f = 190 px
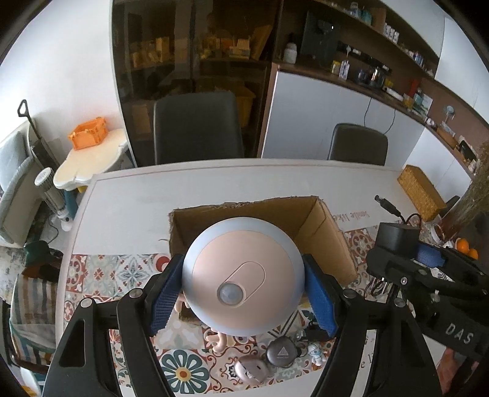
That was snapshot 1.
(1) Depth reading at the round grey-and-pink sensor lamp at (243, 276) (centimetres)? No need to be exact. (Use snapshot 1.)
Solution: 9 centimeters
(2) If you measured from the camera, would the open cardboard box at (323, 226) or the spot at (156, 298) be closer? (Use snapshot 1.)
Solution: the spot at (156, 298)
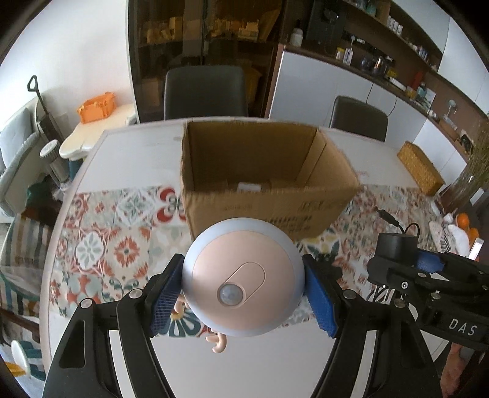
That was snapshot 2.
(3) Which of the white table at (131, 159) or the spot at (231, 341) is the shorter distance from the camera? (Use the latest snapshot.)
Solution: the spot at (231, 341)
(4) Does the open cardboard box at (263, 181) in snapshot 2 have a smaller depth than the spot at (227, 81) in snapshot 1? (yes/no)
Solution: yes
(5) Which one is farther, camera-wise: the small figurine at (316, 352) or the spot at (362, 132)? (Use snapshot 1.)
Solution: the spot at (362, 132)
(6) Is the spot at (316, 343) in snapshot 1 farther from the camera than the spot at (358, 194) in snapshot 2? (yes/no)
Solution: no
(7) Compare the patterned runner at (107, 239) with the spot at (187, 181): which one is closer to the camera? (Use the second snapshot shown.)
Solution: the spot at (187, 181)
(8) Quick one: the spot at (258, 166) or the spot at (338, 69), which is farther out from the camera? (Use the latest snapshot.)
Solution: the spot at (338, 69)
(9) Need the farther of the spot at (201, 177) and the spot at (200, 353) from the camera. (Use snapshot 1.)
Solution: the spot at (201, 177)
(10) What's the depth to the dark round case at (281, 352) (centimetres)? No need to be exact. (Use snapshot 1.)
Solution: 24 centimeters
